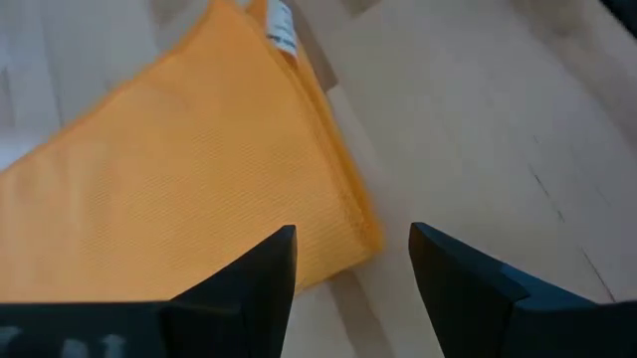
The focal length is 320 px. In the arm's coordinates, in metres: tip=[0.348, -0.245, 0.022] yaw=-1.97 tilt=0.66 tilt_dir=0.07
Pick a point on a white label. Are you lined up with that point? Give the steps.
White label: at (282, 35)
Going straight down, the gripper lands at: (367, 242)
Offset right in the picture ≈ -0.038 m
Offset up in the picture ≈ 0.101 m
Picture right, in the arm's axes = (cos(yaw), sin(yaw)) = (cos(-1.97), sin(-1.97)) = (-0.389, -0.921)
Picture up, in the arm's axes = (-sin(yaw), cos(yaw)) = (0.921, -0.389)
Move = offset right × picture right + offset up × picture up = -0.038 × (-0.389, -0.921) + 0.101 × (0.921, -0.389) = (0.108, -0.004) m
New position = tip + move = (0.348, -0.245) + (0.108, -0.004) = (0.456, -0.249) m
Distance to move = √(0.108² + (-0.004)²) = 0.108 m
Lined up (within 0.02 m)? 0.108 ≥ 0.02, so no
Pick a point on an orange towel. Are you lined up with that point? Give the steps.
Orange towel: at (202, 162)
Going straight down, the gripper lands at: (367, 242)
Offset right in the picture ≈ -0.089 m
Offset up in the picture ≈ 0.043 m
Picture right, in the arm's axes = (cos(yaw), sin(yaw)) = (cos(-1.97), sin(-1.97)) = (-0.389, -0.921)
Picture up, in the arm's axes = (-sin(yaw), cos(yaw)) = (0.921, -0.389)
Move = offset right × picture right + offset up × picture up = -0.089 × (-0.389, -0.921) + 0.043 × (0.921, -0.389) = (0.074, 0.065) m
New position = tip + move = (0.348, -0.245) + (0.074, 0.065) = (0.422, -0.180) m
Distance to move = √(0.074² + 0.065²) = 0.098 m
Lined up (within 0.02 m)? 0.098 ≥ 0.02, so no
